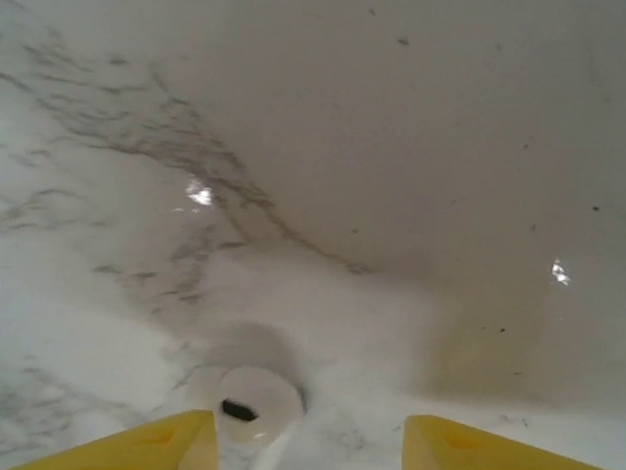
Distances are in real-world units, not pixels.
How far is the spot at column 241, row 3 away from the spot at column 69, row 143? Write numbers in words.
four centimetres
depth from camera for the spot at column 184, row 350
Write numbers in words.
eleven centimetres
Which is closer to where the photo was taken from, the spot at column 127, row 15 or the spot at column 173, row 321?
the spot at column 127, row 15
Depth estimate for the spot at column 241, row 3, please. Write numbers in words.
seven centimetres
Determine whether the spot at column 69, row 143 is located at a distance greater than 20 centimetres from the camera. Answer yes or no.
no
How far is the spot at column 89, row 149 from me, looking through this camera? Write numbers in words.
nine centimetres
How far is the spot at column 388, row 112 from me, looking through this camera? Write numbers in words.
seven centimetres
